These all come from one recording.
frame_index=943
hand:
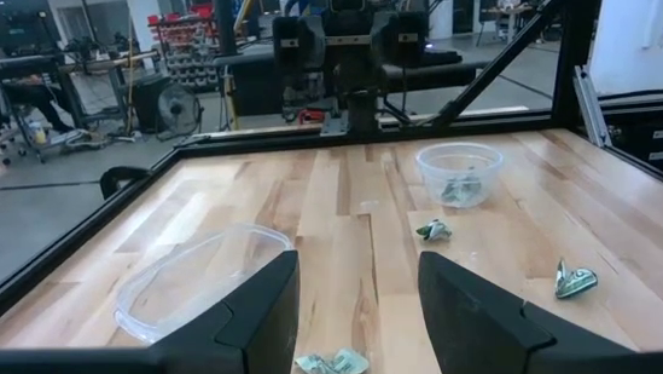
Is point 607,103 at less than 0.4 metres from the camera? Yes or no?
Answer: No
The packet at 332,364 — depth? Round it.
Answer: 0.27 metres
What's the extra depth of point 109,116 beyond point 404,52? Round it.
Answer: 2.89 metres
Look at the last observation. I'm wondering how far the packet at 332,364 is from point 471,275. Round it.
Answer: 0.21 metres
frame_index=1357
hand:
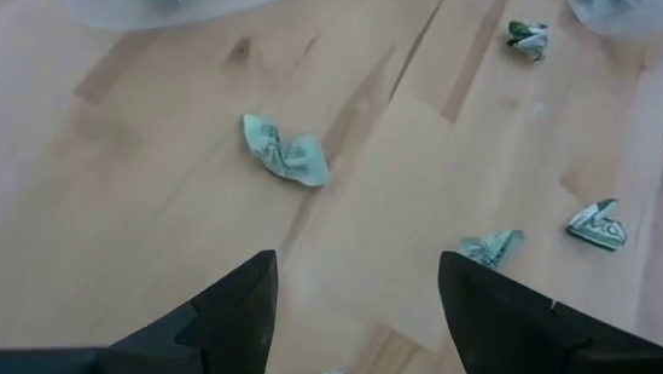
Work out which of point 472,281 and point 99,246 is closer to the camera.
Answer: Point 472,281
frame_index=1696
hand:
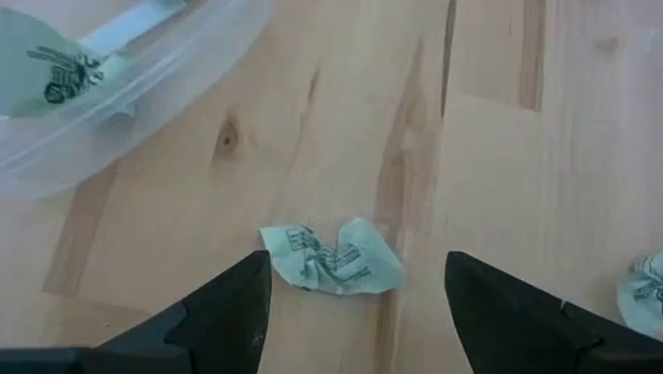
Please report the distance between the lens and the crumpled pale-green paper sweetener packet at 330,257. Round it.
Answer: 0.15 metres
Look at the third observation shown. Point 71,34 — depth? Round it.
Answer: 0.16 metres
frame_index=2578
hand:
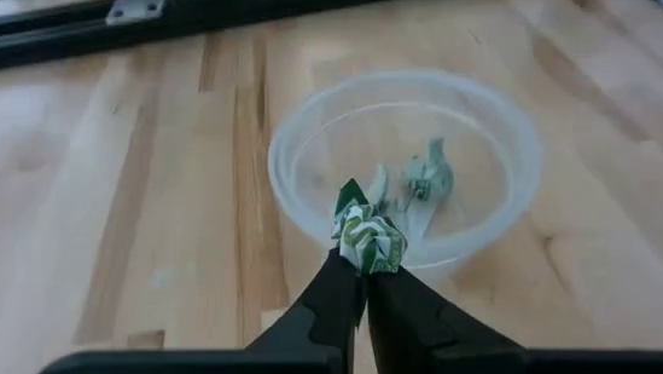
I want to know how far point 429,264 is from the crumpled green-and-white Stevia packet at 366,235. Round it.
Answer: 0.08 metres
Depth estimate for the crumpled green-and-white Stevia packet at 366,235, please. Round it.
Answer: 0.10 metres
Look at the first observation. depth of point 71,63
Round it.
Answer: 3.28 metres
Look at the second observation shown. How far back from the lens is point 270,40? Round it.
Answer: 0.22 metres
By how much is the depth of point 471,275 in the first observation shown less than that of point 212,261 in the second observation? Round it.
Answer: 0.10 metres
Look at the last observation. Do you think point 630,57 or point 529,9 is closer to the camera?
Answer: Point 630,57
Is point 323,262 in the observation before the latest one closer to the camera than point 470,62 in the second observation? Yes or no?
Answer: Yes
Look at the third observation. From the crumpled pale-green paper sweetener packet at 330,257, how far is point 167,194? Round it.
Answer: 0.07 metres
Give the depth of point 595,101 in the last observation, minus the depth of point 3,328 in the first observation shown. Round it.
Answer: -0.10 metres
